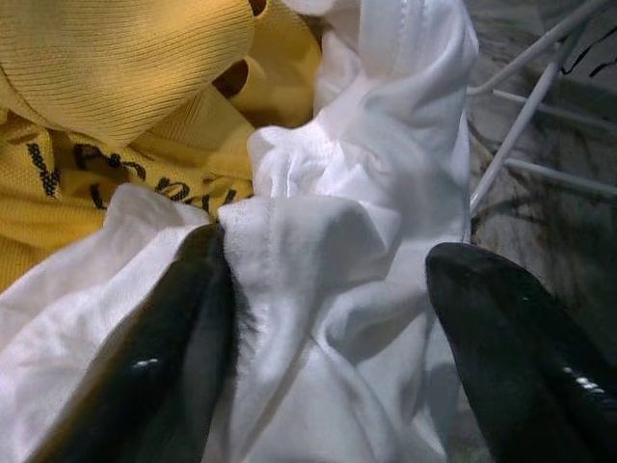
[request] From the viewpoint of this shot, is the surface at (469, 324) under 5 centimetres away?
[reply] No
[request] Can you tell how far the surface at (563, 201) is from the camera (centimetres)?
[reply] Looks like 96.3 centimetres.
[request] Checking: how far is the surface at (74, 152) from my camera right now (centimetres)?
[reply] The surface at (74, 152) sits about 11.8 centimetres away.
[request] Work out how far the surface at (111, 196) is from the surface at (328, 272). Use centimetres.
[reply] 8.0 centimetres or so.
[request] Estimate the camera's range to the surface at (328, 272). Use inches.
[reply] The depth is 3.5 inches.
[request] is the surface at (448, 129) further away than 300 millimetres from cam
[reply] No
